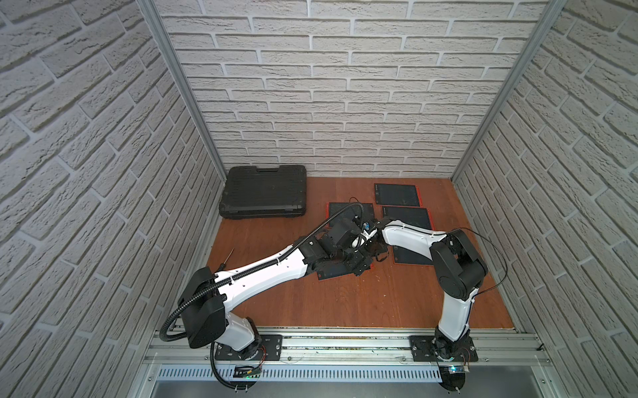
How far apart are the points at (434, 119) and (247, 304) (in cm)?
103.2
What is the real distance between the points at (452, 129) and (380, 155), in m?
0.323
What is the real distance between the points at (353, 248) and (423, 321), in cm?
39.4
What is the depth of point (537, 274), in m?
0.775
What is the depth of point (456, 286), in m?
0.505
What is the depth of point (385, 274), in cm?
91.6
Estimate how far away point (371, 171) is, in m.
1.248
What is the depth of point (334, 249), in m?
0.574
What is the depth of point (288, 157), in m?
1.172
